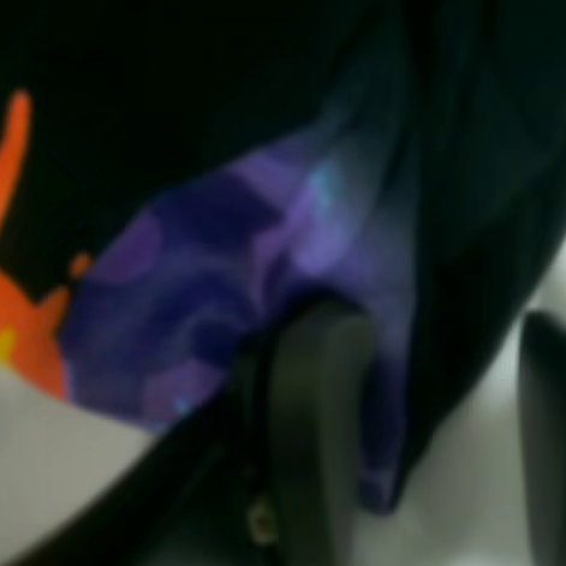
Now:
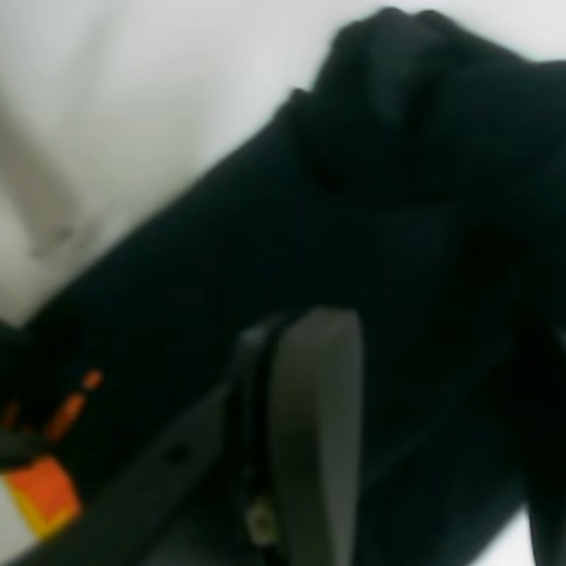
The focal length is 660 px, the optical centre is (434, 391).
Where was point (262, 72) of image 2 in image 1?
out of view
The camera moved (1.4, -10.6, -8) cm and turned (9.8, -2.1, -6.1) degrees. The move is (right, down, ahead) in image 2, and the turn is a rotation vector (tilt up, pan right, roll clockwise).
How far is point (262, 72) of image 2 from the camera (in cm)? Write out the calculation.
Match in image 1: out of view, so can't triangulate
Depth by eye ~ 27.4 cm
